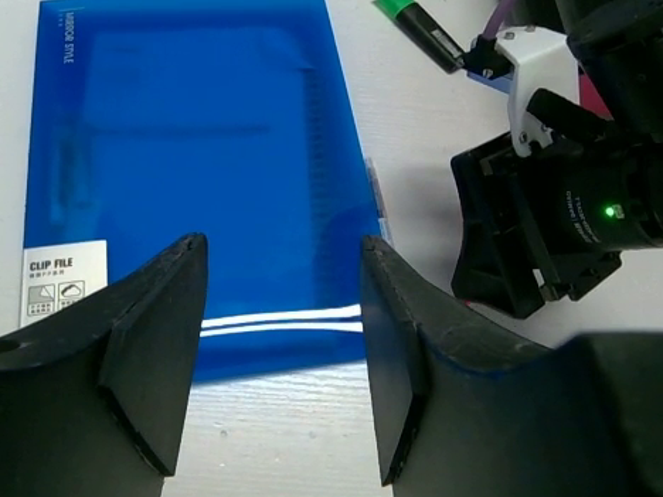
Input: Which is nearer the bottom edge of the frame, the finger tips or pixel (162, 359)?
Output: Pixel (162, 359) is nearer the bottom of the frame than the finger tips.
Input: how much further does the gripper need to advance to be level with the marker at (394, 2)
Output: Around 37.0 centimetres to go.
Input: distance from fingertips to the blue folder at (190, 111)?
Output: Around 29.4 centimetres, I'd say.
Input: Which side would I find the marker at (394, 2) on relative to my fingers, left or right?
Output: Right, no doubt.
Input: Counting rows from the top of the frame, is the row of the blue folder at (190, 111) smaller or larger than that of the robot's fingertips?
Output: The row number is smaller for the blue folder at (190, 111).
